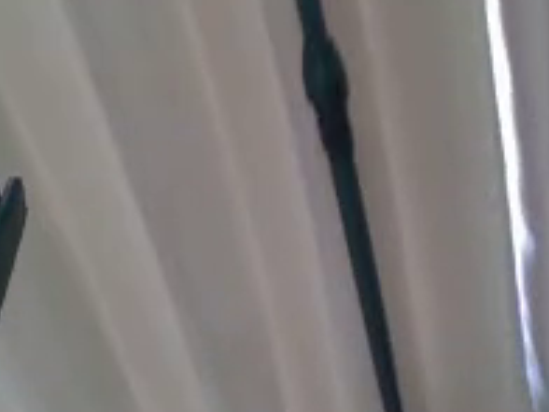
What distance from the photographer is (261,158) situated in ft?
3.163

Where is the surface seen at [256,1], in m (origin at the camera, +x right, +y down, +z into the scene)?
(-0.018, -0.187, 0.851)

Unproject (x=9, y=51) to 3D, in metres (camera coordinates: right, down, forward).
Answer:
(-0.258, -0.149, 0.901)

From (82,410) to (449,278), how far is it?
0.507m

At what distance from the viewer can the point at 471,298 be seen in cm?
109.0

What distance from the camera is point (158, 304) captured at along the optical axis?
1065 millimetres

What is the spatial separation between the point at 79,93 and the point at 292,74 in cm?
20.8

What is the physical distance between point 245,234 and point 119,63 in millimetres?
254

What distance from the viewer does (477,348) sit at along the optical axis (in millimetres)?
1137

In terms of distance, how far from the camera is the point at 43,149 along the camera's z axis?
970 millimetres

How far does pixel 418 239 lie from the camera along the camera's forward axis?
3.567 feet

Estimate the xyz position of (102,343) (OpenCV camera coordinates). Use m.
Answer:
(-0.220, 0.174, 1.164)

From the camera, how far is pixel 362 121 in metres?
0.988

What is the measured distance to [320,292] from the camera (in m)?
1.060

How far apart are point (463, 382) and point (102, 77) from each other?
0.619 metres

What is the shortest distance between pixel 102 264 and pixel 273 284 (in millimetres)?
199

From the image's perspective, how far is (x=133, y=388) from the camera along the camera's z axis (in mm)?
1207

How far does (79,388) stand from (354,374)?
35.4 centimetres
